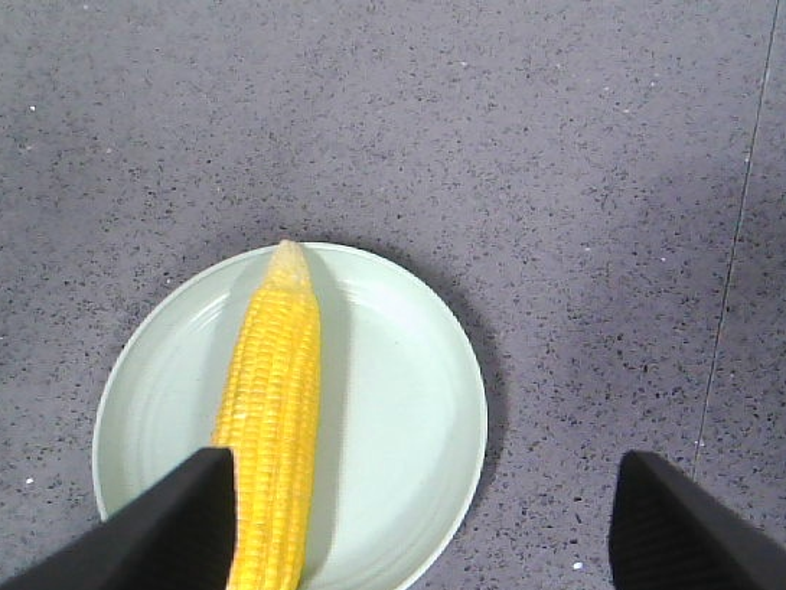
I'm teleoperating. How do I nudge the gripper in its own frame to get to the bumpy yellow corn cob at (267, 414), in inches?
left 2.8; down 3.4; forward 7.4
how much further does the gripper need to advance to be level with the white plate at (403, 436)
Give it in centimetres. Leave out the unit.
21.5
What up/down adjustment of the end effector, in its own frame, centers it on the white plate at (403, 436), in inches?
down 4.5
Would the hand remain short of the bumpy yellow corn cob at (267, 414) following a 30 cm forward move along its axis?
no
